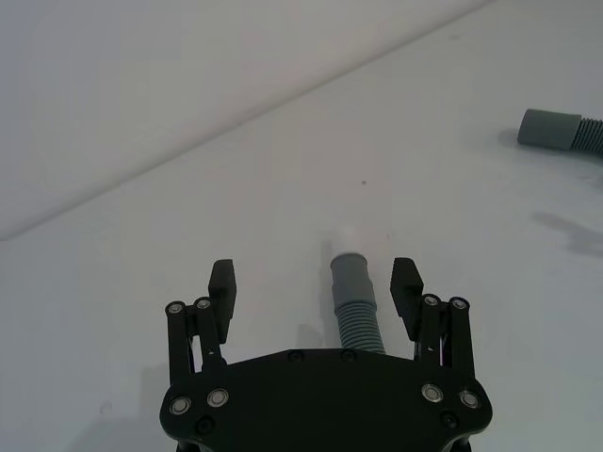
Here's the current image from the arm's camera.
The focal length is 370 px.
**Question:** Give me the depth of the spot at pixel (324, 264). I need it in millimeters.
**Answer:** 293 millimeters

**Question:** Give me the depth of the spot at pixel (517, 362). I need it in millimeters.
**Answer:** 217 millimeters

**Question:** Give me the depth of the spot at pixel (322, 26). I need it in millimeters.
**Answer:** 417 millimeters

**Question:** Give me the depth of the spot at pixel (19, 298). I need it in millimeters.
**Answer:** 314 millimeters

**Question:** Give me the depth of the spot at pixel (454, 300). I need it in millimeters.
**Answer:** 144 millimeters

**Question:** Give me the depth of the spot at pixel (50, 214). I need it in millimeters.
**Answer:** 373 millimeters

